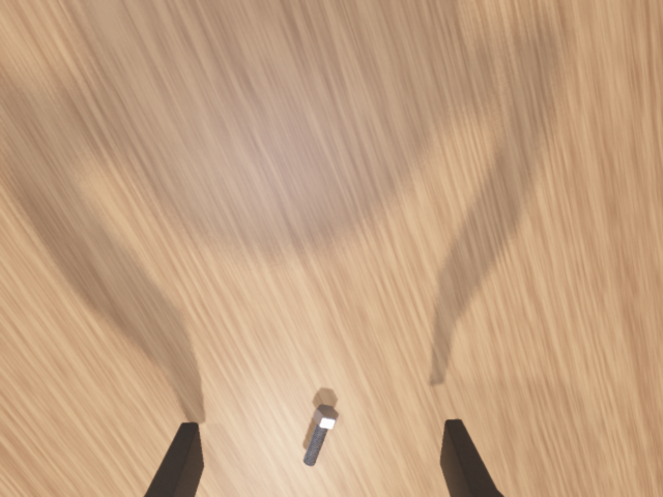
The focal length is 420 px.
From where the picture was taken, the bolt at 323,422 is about 15 cm away.
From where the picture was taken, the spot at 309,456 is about 15 cm away.
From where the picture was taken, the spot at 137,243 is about 13 cm away.
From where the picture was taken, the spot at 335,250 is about 14 cm away.
